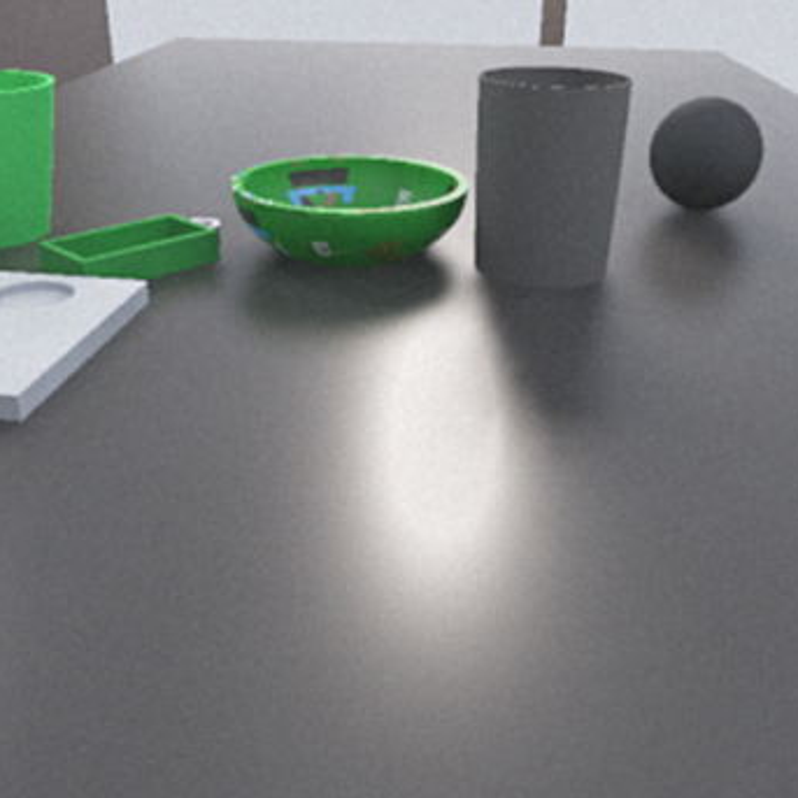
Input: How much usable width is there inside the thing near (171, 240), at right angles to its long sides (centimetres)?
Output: 4
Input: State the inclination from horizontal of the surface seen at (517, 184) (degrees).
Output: 89
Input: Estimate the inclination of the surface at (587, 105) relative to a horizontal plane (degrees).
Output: 90
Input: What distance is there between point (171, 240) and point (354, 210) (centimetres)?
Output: 9
